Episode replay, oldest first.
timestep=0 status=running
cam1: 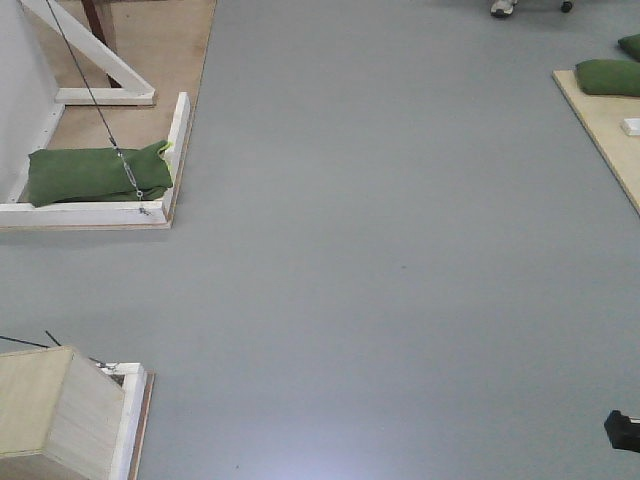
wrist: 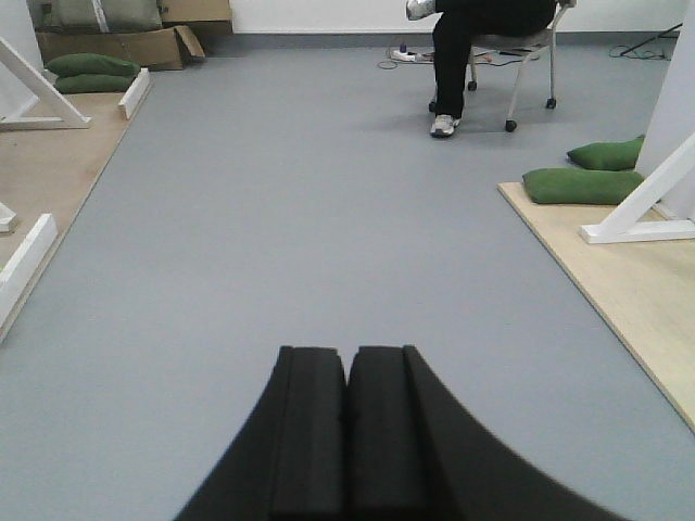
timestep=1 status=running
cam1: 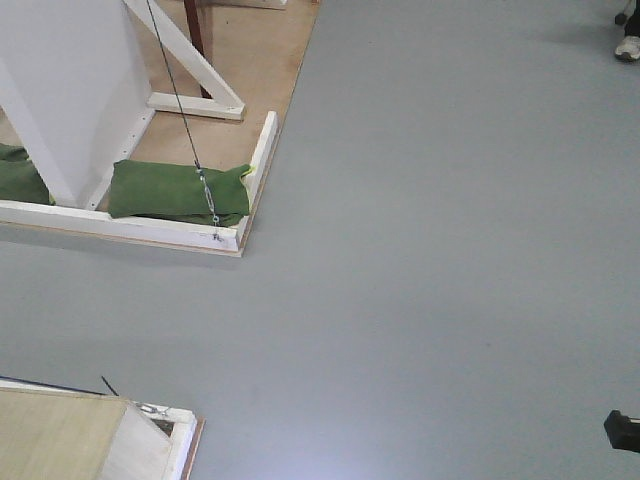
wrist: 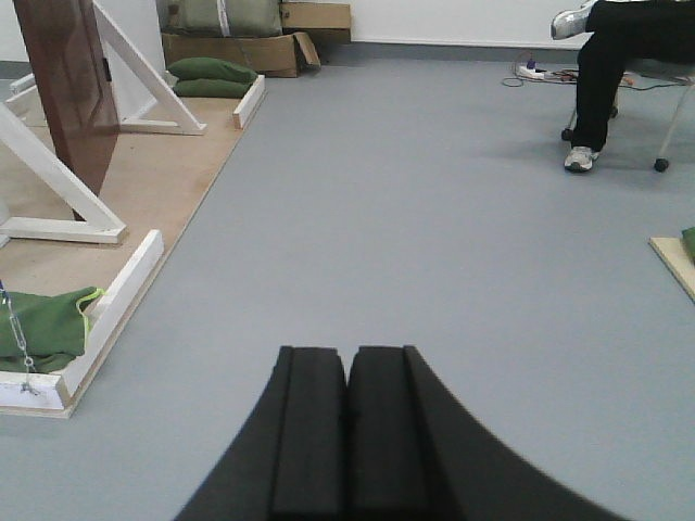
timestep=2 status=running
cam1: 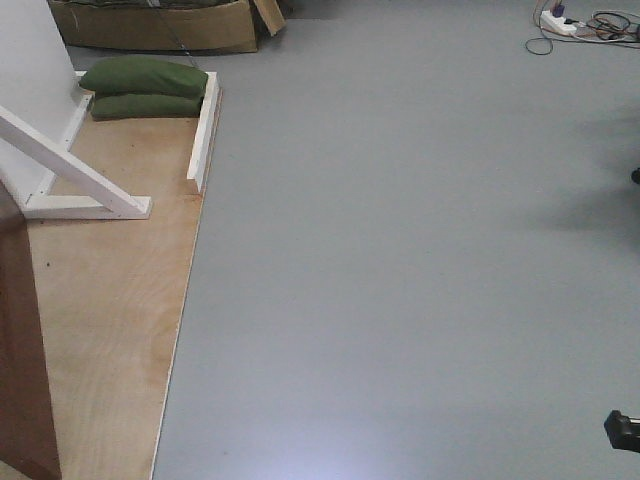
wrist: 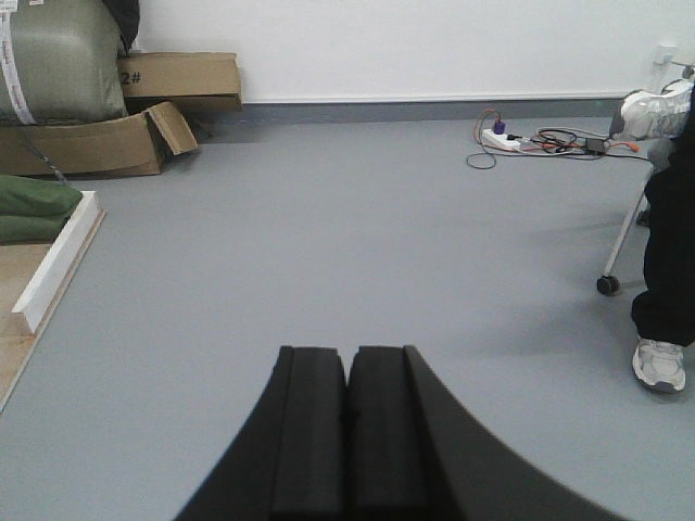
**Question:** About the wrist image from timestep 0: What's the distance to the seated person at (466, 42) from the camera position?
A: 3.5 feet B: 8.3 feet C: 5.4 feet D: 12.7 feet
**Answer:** B

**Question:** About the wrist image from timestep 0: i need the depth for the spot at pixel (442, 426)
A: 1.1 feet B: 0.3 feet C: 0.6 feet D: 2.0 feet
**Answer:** B

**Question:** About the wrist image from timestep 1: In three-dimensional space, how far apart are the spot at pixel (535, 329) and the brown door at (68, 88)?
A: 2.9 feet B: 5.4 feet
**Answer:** B

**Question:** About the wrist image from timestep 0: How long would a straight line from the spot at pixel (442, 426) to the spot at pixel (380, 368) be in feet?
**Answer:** 0.1 feet.

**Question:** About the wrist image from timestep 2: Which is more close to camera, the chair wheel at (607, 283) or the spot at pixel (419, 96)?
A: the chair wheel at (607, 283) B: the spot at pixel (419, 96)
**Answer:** A

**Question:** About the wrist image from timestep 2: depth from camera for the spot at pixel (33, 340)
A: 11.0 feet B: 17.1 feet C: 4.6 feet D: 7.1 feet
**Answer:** C

